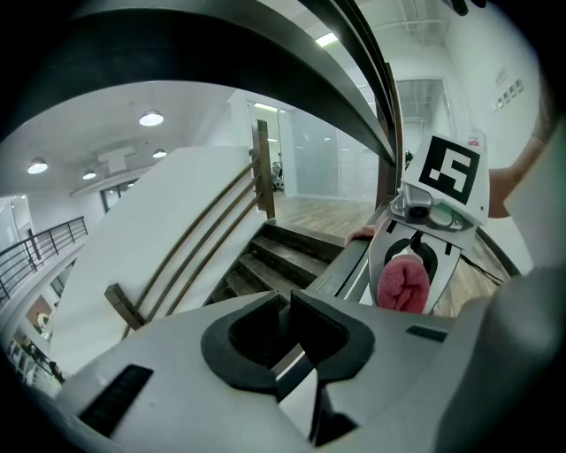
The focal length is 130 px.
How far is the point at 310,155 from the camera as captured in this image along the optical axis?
3105 mm

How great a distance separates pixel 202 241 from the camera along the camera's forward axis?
1.332 meters

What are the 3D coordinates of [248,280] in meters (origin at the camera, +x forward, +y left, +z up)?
(1.385, 0.393, -0.601)

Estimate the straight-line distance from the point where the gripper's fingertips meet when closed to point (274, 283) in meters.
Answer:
1.118

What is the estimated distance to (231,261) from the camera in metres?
1.594

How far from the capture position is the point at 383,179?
688 mm

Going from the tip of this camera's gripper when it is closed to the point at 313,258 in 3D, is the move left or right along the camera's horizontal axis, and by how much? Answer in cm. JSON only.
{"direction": "right", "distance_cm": 25.3}

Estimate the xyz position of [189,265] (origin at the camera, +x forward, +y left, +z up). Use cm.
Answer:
(127.9, 105.8, -44.2)

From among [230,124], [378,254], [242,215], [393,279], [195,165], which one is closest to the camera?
[393,279]

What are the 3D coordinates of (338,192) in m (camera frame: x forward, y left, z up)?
(2.930, -1.240, 0.786)

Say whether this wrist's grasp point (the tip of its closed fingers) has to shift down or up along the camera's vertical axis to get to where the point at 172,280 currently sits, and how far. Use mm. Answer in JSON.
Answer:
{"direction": "down", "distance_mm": 536}

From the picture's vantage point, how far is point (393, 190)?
0.517 metres

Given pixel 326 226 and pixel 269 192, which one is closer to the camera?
pixel 326 226

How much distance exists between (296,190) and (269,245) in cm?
263.6

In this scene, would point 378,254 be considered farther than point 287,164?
No

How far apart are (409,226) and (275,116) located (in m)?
3.927

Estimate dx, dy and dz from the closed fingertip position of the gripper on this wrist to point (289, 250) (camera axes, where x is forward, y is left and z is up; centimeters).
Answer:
(124.2, -4.2, -19.8)

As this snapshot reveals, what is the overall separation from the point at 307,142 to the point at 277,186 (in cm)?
246.1

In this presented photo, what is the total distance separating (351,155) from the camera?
7.948 feet

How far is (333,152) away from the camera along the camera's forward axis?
2.673 meters

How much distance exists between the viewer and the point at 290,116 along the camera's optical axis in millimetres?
3041

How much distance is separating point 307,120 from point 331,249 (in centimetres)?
330.7

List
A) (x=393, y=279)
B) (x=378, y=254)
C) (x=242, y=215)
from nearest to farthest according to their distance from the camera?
(x=393, y=279)
(x=378, y=254)
(x=242, y=215)

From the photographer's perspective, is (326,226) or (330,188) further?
(330,188)

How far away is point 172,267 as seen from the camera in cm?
114.7

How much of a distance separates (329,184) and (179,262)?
10.447ft

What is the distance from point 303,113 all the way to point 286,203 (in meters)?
2.423
